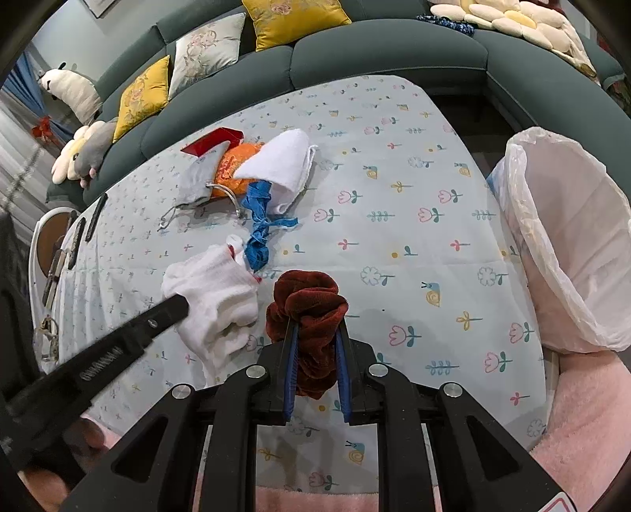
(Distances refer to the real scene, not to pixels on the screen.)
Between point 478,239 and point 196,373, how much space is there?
0.286 metres

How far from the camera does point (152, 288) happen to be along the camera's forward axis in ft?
0.876

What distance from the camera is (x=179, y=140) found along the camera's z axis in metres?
0.752

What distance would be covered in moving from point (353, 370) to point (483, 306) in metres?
0.137

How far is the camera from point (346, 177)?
0.794 feet

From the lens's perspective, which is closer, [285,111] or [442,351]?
[442,351]

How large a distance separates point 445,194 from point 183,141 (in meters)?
0.511

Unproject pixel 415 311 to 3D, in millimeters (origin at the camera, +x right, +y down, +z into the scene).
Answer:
(74, 35, 172)

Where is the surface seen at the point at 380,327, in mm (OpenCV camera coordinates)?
(47, 47, 175)

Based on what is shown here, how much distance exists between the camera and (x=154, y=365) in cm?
21.9

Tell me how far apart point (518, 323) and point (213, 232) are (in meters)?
0.318

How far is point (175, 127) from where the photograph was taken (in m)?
0.721

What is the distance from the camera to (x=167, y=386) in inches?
8.03

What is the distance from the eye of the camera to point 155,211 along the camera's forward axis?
13.35 inches

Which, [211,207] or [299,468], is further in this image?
[211,207]

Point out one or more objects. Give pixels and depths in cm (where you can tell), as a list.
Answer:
- white liner [560, 244]
- blue rag [258, 232]: 22.6 cm
- dark red scrunchie [307, 311]: 11.2 cm
- white cloth [284, 165]: 23.0 cm

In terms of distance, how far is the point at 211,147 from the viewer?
0.329 meters

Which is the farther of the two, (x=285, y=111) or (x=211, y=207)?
(x=285, y=111)
